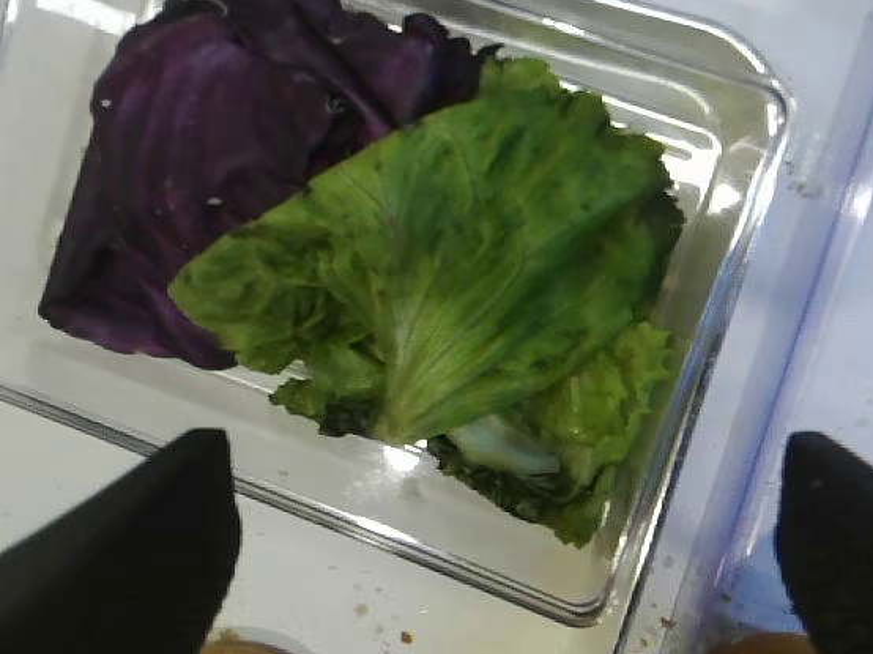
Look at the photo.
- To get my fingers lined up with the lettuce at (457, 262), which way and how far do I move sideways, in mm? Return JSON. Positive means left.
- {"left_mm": 12}
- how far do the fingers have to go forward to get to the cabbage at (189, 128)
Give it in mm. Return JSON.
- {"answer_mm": 99}
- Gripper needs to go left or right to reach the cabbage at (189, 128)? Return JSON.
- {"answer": "left"}
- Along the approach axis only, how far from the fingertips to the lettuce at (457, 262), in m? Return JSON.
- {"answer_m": 0.083}
